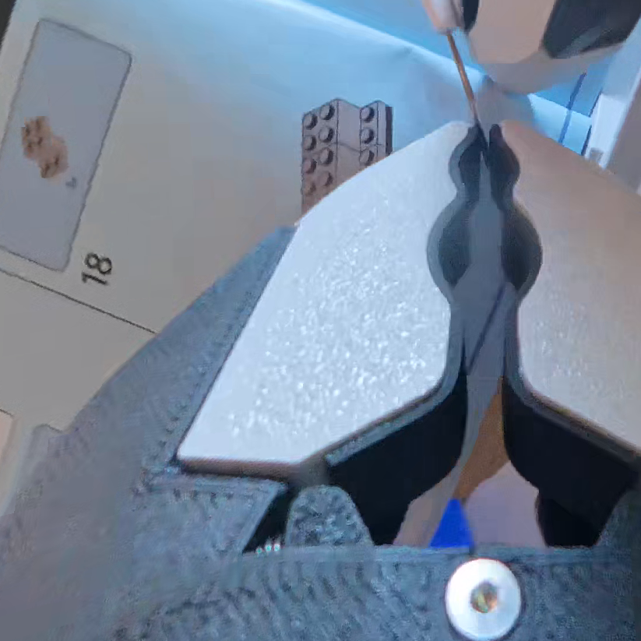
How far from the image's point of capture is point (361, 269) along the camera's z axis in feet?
0.296

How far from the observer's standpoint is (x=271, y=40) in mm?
138

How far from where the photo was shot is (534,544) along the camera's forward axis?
399mm

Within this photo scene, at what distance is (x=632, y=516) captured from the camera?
59 mm

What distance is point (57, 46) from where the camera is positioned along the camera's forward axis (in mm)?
149

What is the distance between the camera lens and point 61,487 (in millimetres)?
75

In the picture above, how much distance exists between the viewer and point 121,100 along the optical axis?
0.493 ft
